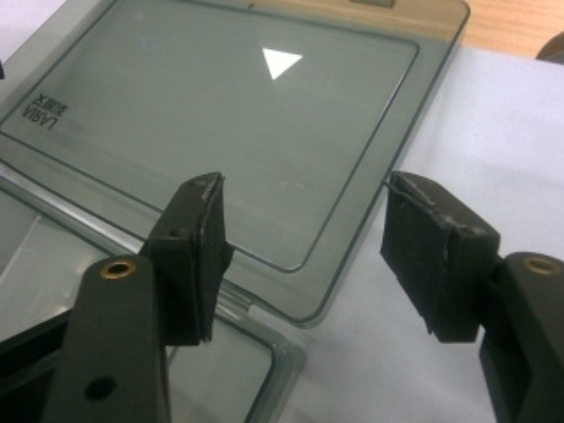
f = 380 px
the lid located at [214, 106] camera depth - 17.7 cm.
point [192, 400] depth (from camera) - 13.9 cm.
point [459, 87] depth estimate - 14.8 cm.
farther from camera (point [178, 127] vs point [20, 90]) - Point [20, 90].
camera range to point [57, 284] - 14.7 cm.
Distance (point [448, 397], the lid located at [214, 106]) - 14.7 cm.
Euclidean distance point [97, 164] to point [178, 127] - 4.4 cm.
